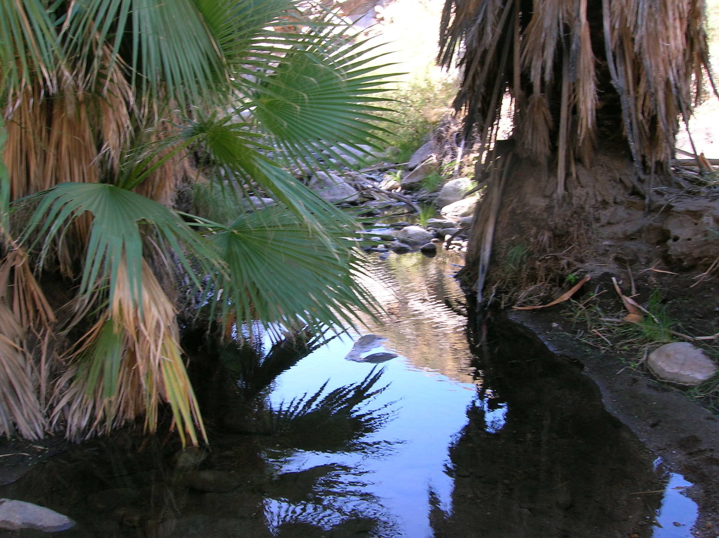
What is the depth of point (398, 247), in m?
7.895
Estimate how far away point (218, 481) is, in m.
2.730
